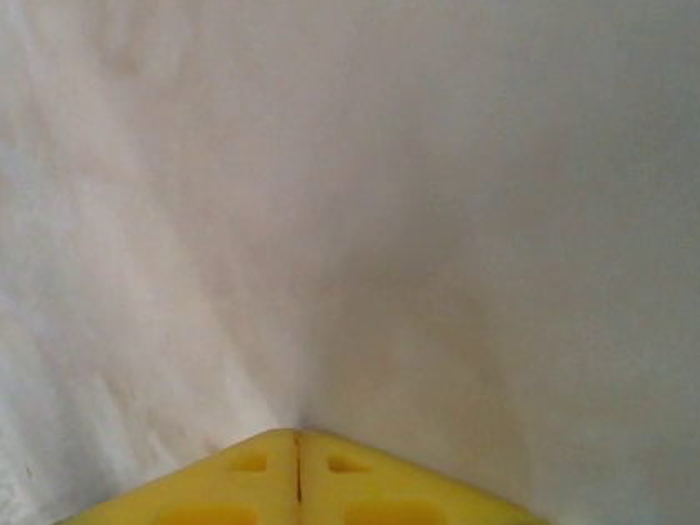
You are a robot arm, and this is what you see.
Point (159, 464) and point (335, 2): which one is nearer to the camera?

point (335, 2)

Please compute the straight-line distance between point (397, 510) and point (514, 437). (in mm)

15 millimeters

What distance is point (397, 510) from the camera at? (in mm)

73 millimeters

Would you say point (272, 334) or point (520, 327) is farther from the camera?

point (272, 334)

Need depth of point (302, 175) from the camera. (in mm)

75 millimeters

